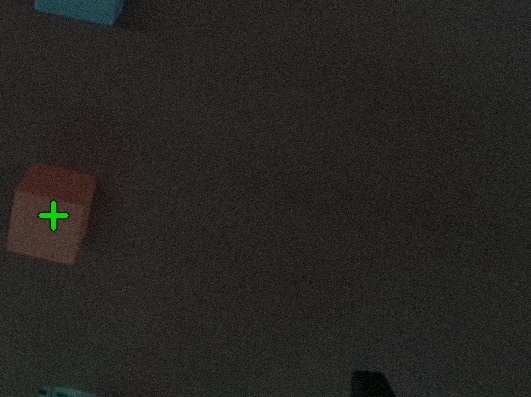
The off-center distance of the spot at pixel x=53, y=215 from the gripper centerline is 12.2 centimeters to the left.
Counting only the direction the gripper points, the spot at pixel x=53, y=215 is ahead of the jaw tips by 38.4 centimeters.
